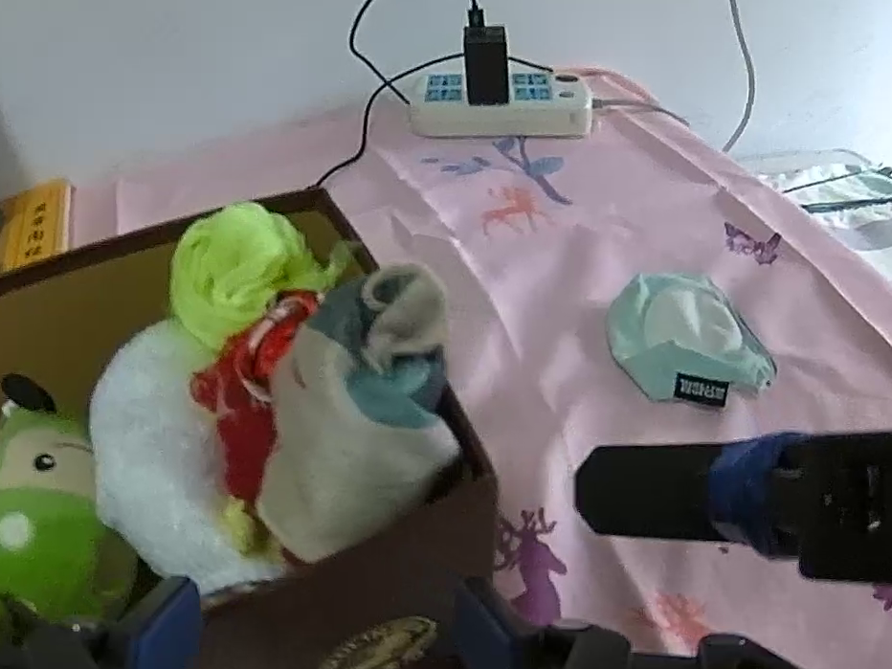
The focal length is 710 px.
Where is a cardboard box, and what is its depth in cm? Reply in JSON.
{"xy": [352, 626], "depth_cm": 20.9}
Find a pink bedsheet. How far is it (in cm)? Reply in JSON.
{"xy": [533, 233], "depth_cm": 47.9}
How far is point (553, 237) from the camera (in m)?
0.474
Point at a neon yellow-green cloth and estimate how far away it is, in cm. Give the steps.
Position in the image: (240, 255)
Edge pixels: (172, 306), (299, 233)
Size in pixels = √((299 − 172)² + (306 − 233)²) = 146 px
Actual size ≈ 6.4 cm
Depth = focal length × actual size / size in pixels = 710 × 6.4 / 146 = 31.1 cm
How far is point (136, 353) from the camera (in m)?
0.297
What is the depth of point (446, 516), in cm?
19.4
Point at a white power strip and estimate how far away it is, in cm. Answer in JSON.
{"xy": [544, 103], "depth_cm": 57.5}
